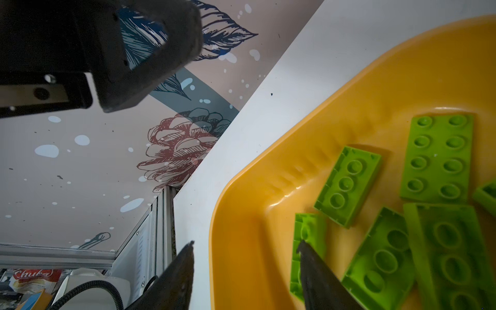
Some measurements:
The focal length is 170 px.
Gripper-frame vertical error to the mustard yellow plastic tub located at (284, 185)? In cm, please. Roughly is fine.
It's 3 cm down.

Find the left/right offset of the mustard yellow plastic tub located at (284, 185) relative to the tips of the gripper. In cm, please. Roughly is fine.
Estimate: 4 cm right.

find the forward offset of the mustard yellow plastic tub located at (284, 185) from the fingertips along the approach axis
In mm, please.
It's 97 mm.

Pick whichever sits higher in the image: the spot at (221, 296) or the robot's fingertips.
In the image, the robot's fingertips appear higher than the spot at (221, 296).

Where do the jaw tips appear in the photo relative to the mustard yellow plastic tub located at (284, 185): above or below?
In the photo, the jaw tips are below the mustard yellow plastic tub located at (284, 185).

